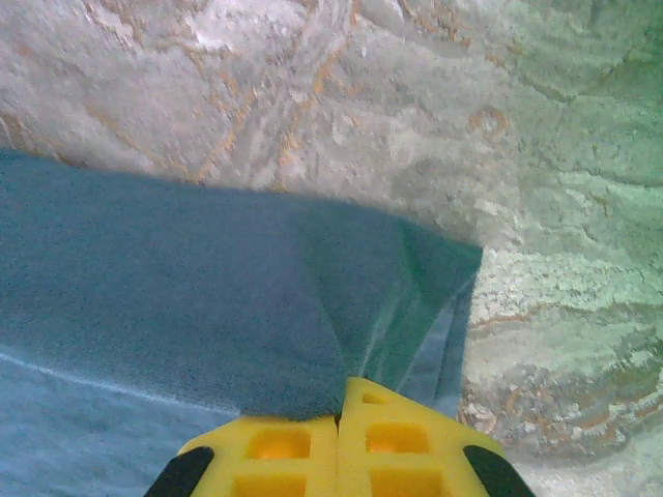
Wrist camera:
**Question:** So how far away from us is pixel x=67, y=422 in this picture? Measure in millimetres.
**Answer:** 232 millimeters

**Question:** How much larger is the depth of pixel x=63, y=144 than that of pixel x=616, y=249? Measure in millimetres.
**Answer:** 47 millimeters

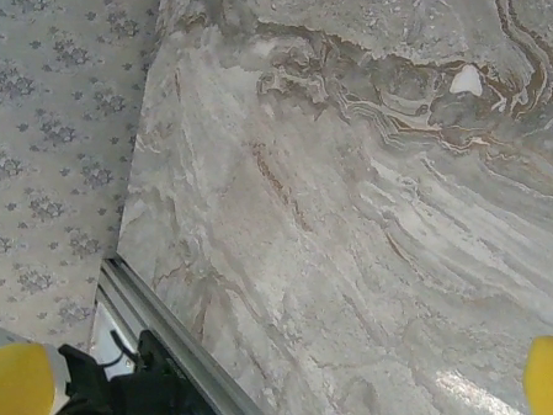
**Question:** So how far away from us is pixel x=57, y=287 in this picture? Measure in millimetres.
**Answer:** 764 millimeters

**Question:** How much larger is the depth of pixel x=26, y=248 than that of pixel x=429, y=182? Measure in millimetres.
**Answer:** 424 millimeters

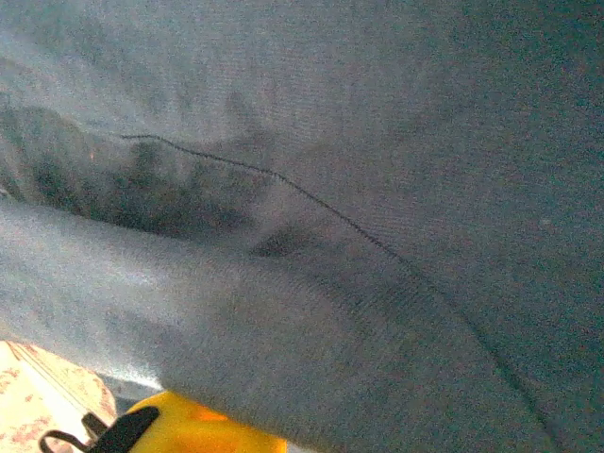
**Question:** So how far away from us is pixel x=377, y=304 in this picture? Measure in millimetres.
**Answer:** 61 millimeters

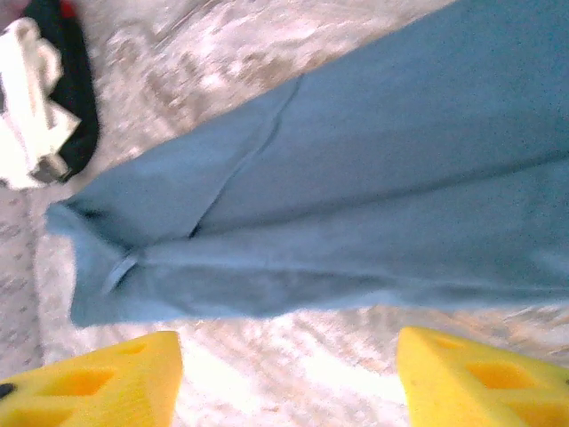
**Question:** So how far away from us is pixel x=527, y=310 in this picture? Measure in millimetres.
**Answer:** 189 millimeters

